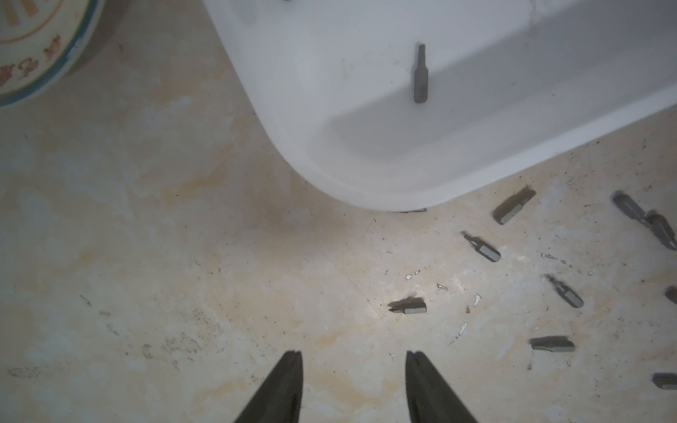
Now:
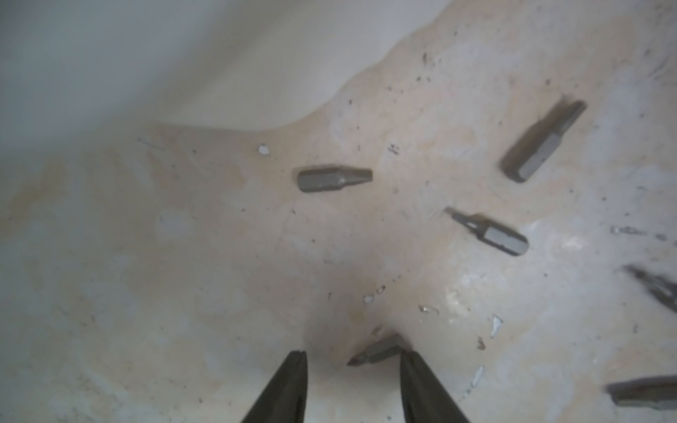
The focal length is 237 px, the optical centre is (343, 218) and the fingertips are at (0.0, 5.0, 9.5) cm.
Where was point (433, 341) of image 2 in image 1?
[442, 305]
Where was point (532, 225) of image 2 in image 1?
[504, 247]
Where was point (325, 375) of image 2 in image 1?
[373, 321]
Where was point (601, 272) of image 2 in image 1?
[534, 276]
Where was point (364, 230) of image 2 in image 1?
[414, 237]
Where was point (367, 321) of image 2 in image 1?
[405, 290]
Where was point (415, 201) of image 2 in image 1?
[445, 225]
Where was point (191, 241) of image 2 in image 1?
[305, 228]
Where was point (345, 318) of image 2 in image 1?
[393, 287]
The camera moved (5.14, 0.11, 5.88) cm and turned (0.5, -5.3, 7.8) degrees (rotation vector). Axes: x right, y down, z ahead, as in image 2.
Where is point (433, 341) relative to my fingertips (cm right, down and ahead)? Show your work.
In image 1: (442, 305)
Lens distortion: small
Without the rotation = (442, 305) rotated by (-0.5, 5.3, -7.8) degrees = (481, 295)
Shift in x = 481 − 433 = 48 px
Pixels from centre = 481 − 343 = 138 px
Depth = (focal length × move right − pixels from centre × move ahead) / shift = (237 × 5.14 − 138 × 5.88) / 48 = (1218.18 − 811.44) / 48 = 406.74 / 48 = 8.5 cm
Right of the camera ≈ 3.2 cm
Down from the camera ≈ 4.1 cm
Offset = (right, down, depth) − fingertips = (3.2, 4.1, 8.5) − (0.0, 5.0, 9.5) = (3.2, -0.9, -1.0) cm
Would closing now pinch that exact spot? maybe
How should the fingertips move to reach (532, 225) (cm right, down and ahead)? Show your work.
In image 1: (504, 247)
Lens distortion: small
Without the rotation = (504, 247) rotated by (-0.5, 5.3, -7.8) degrees = (541, 226)
Shift in x = 541 − 532 = 9 px, too small to triangulate
Estimated depth ≈ 7.8 cm
Right of the camera = (x − centre x) × depth / focal length = (532 − 343) × 7.8 / 237 = 6.2 cm
Down from the camera = (y − centre y) × depth / focal length = (225 − 218) × 7.8 / 237 = 0.2 cm
Offset = (right, down, depth) − fingertips = (6.2, 0.2, 7.8) − (0.0, 5.0, 9.5) = (6.2, -4.8, -1.7) cm
Would closing now pinch that exact spot? no
